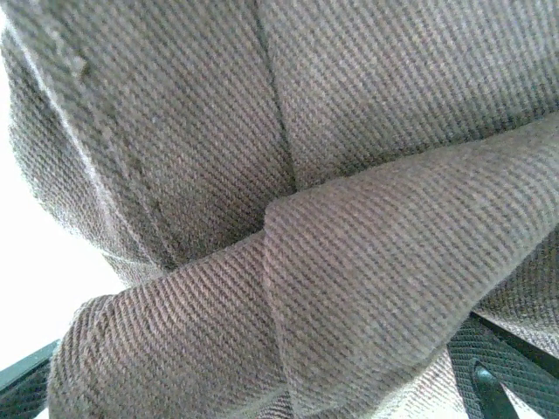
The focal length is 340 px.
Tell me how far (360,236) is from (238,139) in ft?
0.095

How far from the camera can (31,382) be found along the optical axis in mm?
64

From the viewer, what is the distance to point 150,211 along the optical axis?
0.225ft

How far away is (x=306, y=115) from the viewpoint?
63 mm

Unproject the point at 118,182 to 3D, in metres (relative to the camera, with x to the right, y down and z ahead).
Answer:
(-0.030, -0.006, 0.063)

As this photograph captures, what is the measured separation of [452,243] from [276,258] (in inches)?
1.20

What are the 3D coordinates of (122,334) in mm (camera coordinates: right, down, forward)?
(-28, 22, 62)

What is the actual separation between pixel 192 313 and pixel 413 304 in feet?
0.126

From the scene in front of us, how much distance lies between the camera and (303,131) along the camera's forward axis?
65 millimetres

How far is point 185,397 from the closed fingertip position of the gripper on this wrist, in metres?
0.040

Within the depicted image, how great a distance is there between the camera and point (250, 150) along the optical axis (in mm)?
67

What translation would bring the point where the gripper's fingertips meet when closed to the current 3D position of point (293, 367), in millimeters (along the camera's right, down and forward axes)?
(1, -7, -38)

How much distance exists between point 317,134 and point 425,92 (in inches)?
0.83

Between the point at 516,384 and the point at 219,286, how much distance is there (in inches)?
2.46

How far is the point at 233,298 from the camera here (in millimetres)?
61

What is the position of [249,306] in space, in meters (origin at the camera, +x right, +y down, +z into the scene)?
(-0.005, 0.017, 0.061)

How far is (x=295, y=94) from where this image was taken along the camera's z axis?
62mm

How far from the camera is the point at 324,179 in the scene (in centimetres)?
7.0

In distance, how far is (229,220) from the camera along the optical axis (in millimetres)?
75

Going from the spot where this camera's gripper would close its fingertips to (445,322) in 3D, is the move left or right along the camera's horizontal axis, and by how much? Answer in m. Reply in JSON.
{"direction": "right", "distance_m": 0.028}

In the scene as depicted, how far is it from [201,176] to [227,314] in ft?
0.088
